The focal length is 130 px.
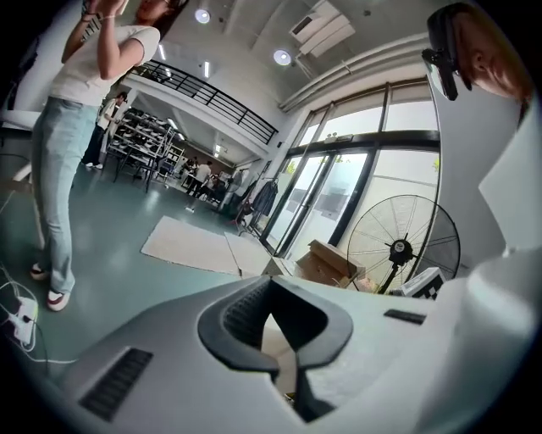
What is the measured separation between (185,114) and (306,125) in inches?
161.70

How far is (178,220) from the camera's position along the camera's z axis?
181.5 centimetres

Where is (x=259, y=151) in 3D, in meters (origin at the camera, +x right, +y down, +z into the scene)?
(-0.340, -2.264, 4.333)

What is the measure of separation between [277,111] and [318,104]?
174.0 centimetres

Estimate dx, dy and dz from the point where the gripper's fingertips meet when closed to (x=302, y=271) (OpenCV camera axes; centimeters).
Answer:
(32.6, 51.6, 108.1)

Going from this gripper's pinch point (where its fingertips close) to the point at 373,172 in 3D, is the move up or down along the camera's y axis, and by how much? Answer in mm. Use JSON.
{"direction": "up", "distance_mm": 670}

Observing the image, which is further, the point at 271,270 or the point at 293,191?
the point at 293,191

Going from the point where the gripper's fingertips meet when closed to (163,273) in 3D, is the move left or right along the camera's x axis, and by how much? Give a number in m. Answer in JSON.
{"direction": "left", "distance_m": 0.881}

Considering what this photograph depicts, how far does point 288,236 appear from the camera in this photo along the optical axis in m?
2.382

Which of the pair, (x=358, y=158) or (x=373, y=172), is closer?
(x=373, y=172)

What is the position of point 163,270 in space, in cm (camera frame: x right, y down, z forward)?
(-88.7, 47.8, 85.5)

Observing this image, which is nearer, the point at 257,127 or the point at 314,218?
the point at 314,218

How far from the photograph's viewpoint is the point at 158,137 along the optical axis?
9.504ft

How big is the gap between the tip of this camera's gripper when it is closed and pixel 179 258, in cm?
140.5

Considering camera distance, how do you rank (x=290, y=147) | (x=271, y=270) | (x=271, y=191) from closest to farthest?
(x=271, y=270) → (x=271, y=191) → (x=290, y=147)

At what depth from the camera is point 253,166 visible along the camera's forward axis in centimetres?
515.6

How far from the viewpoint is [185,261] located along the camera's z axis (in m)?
1.129

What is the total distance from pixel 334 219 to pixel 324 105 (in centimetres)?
394.5

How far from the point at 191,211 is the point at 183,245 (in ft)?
4.770

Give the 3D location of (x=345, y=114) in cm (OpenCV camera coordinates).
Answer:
(191.6, -250.4, 243.3)

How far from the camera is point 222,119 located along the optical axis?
3438 millimetres

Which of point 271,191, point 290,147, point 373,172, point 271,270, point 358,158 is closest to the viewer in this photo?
point 271,270

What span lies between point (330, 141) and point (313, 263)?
8.092ft

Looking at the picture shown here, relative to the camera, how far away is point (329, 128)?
276.8cm

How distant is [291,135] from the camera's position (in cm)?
370.1

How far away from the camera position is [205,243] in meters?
1.677

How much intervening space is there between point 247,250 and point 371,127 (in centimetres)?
320.6
